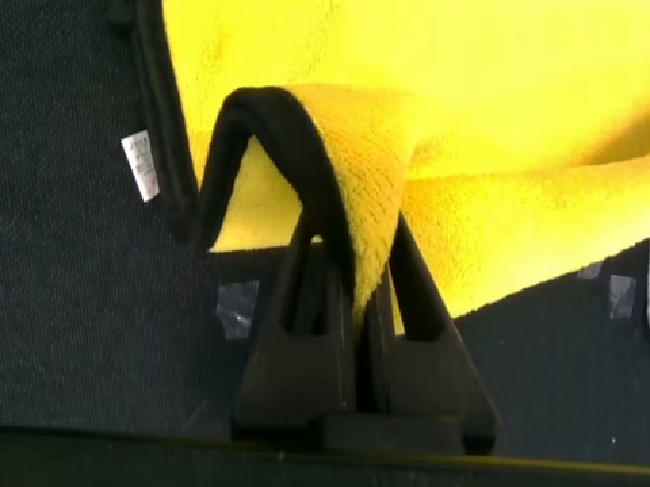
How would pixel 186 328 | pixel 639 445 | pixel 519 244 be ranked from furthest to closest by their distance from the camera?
pixel 639 445, pixel 186 328, pixel 519 244

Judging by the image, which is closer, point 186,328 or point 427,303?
point 427,303

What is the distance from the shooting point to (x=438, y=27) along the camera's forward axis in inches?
7.83

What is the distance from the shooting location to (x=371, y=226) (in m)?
0.101

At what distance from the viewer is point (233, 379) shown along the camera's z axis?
19.5cm

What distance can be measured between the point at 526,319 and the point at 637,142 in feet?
0.385

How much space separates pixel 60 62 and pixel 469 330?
8.81 inches

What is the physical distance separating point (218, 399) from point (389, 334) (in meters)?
0.132

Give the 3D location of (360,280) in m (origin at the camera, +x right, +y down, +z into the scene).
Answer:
(0.008, 0.008, 0.096)

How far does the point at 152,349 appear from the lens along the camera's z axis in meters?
0.180

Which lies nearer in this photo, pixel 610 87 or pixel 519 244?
pixel 519 244

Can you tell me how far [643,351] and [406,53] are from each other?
0.803ft

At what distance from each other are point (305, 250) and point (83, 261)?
0.110m

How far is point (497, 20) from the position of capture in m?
0.212

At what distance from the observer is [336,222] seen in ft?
0.331

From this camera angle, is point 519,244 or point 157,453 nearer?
point 157,453

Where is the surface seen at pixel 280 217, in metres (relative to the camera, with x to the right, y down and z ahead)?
(-0.017, -0.010, 0.168)

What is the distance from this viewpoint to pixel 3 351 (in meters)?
0.159

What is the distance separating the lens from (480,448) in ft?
0.252

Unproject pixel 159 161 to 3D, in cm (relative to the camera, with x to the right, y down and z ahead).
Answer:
(-6.5, -3.2, 16.7)

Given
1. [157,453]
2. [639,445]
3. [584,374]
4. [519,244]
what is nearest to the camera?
[157,453]

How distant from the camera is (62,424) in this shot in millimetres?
171

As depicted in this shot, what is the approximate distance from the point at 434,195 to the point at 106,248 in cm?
12.6
